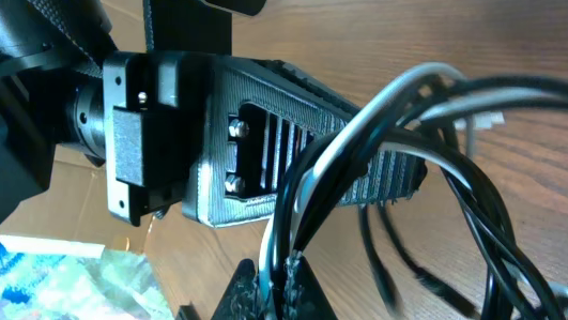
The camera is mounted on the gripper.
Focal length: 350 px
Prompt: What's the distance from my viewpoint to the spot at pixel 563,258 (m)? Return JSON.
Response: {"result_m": 0.255}

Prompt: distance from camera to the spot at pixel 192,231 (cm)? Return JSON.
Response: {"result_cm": 73.8}

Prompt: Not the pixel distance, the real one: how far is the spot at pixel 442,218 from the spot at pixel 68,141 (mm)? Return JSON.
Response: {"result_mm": 308}

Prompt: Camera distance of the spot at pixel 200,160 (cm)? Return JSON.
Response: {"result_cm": 13.3}

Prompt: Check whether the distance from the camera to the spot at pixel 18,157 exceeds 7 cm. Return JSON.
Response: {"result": true}

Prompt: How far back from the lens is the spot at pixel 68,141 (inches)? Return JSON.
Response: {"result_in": 6.9}

